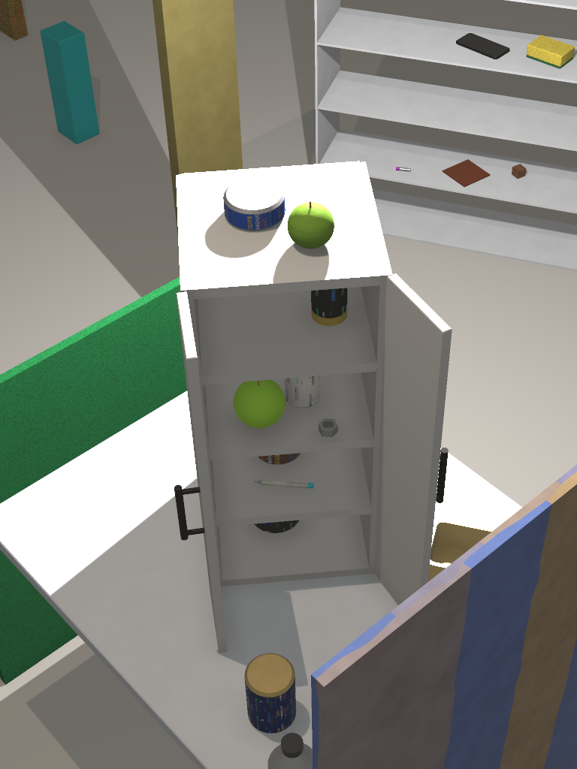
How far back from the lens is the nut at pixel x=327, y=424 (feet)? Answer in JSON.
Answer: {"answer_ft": 6.0}
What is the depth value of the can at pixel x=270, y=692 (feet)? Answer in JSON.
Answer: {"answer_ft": 5.7}
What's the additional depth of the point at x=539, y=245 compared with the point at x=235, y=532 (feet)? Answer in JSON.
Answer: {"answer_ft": 5.5}
